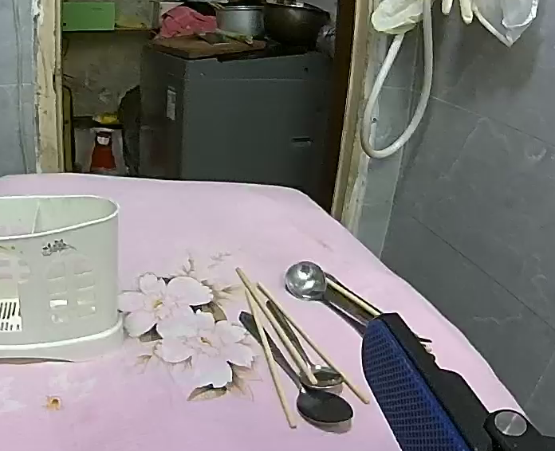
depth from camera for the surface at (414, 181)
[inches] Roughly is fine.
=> 47
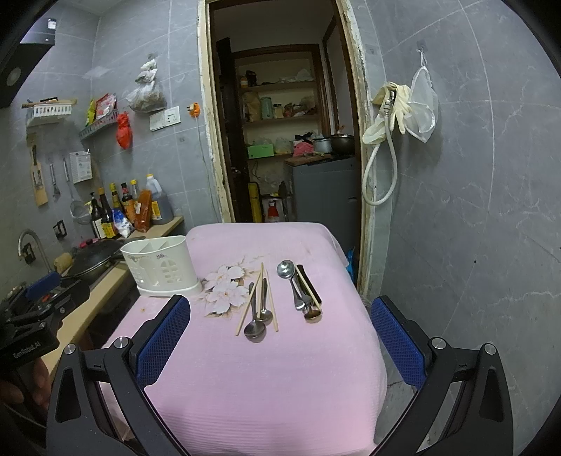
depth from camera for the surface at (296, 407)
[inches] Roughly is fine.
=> 8
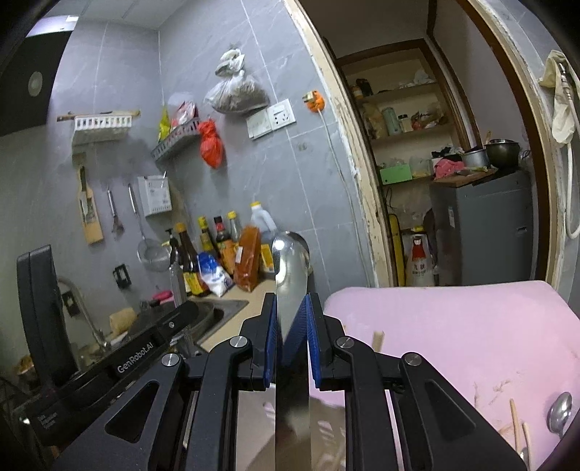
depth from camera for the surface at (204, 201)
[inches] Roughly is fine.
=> 34
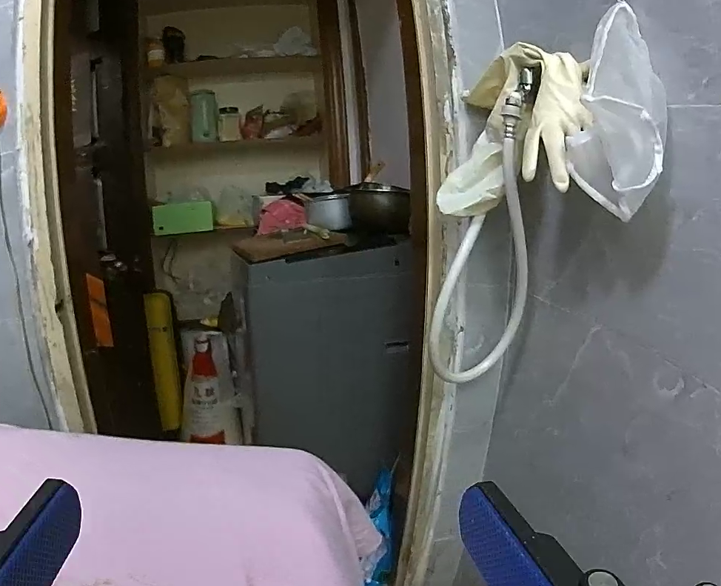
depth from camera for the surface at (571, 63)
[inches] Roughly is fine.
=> 21
